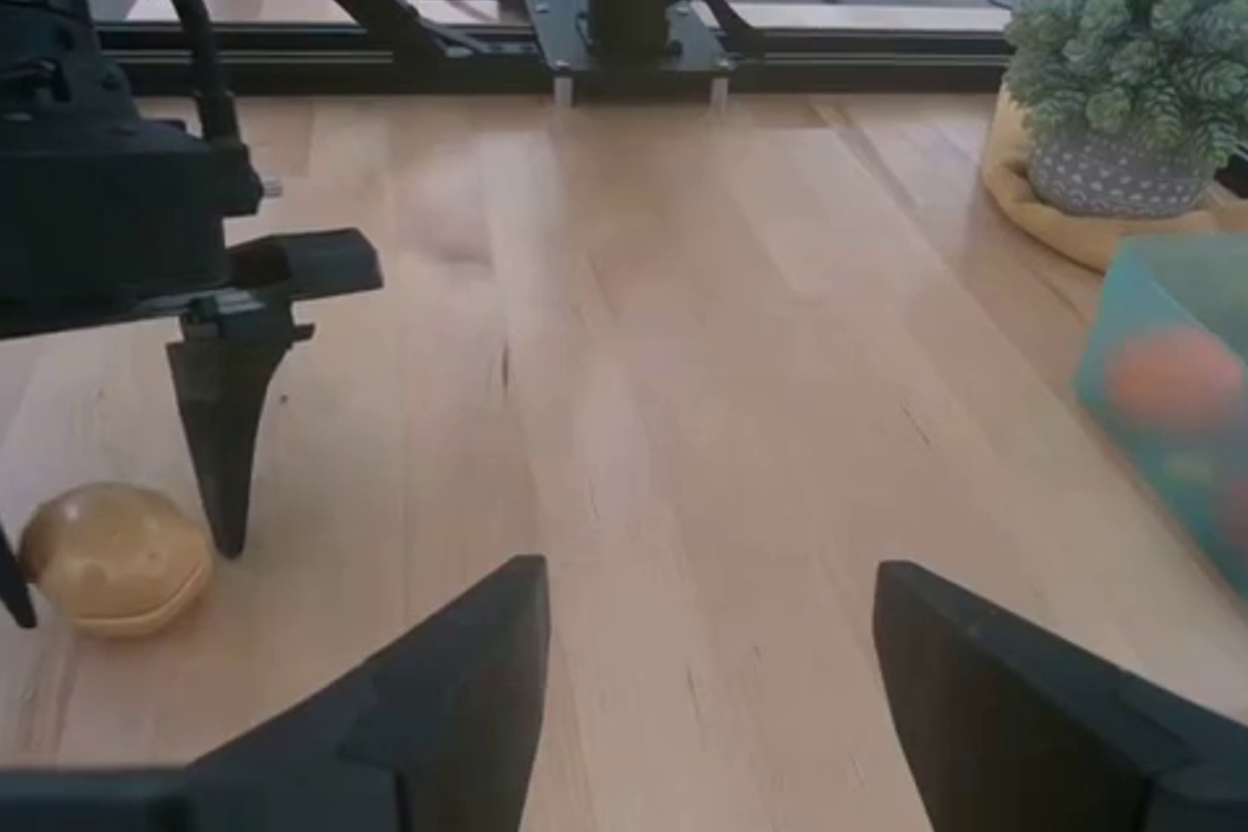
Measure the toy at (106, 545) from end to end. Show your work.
True size ≈ 4.8 cm
Opposite edges: (57, 496), (176, 614)
Size in the image = √((176 − 57)² + (614 − 496)²) = 168 px
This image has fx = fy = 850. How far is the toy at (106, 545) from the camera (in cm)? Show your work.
Depth = focal length × true size ÷ size in the image = 850 × 4.8 ÷ 168 = 24.3 cm
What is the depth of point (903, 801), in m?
0.243
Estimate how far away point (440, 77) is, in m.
0.556
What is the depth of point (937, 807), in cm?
8.9
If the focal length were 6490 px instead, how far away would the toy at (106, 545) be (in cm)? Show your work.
Depth = focal length × true size ÷ size in the image = 6490 × 4.8 ÷ 168 = 185.4 cm
